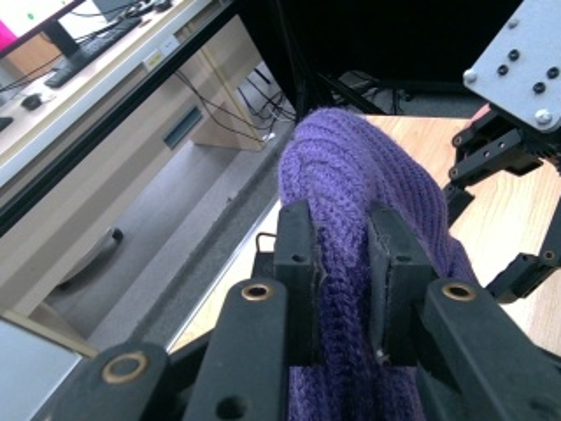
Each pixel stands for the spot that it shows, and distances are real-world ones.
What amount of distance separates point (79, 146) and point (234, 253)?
0.68 meters

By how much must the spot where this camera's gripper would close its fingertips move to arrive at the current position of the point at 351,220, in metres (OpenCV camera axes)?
(0.004, -0.005, -0.017)

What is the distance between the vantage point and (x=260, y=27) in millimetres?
1315

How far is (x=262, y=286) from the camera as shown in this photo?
2.84 inches

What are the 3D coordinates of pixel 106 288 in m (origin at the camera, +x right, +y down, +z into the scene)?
(-0.758, 0.340, 1.686)

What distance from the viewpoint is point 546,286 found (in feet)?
1.30

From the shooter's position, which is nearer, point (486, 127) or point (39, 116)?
point (486, 127)

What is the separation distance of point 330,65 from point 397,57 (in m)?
0.28

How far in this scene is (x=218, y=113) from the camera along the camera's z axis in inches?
67.91

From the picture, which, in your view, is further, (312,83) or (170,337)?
(312,83)

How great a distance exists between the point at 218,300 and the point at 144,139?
3.359 ft

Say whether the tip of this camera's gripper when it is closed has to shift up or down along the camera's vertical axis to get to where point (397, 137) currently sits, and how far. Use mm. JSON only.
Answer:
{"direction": "up", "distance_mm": 133}

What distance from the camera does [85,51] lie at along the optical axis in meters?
1.51

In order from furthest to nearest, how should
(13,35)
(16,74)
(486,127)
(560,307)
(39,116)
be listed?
(16,74), (13,35), (39,116), (560,307), (486,127)

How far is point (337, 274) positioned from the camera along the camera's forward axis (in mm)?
90

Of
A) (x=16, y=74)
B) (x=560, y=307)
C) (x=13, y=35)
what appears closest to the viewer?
(x=560, y=307)

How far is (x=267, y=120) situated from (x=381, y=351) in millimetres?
1960

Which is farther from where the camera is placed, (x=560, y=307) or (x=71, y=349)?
(x=71, y=349)

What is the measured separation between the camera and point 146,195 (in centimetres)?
203.6

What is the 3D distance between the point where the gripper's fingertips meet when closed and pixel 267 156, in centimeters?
169.6

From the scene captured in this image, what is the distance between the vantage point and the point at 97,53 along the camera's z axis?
4.763ft

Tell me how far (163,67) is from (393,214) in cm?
118.6

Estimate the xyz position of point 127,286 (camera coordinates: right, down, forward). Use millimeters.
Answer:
(-645, 322, 1630)

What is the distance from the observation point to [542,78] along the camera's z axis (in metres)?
0.16

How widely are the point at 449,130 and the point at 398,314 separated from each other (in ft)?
1.96

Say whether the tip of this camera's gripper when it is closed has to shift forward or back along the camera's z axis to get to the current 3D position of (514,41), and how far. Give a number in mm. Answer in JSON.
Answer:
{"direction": "forward", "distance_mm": 58}

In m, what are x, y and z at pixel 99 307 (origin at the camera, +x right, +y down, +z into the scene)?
(-0.758, 0.408, 1.621)
